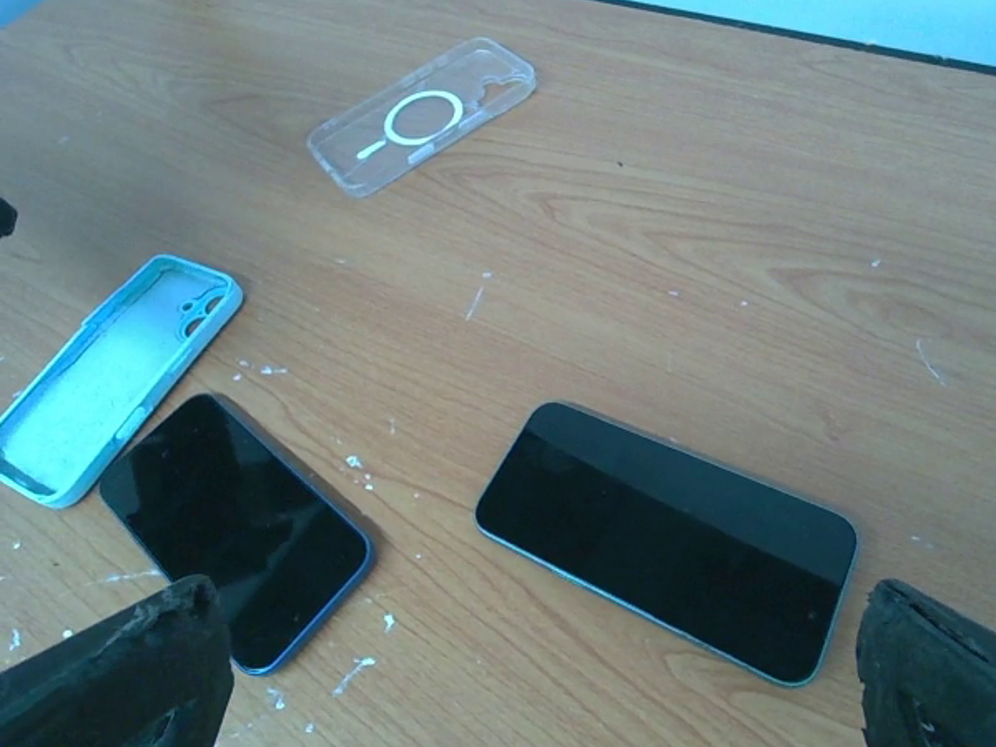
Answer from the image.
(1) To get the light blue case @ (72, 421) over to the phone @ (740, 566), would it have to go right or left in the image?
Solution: Right.
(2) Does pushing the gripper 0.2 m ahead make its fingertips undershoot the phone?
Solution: No.
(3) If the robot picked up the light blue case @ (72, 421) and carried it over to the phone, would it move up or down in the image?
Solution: Down.
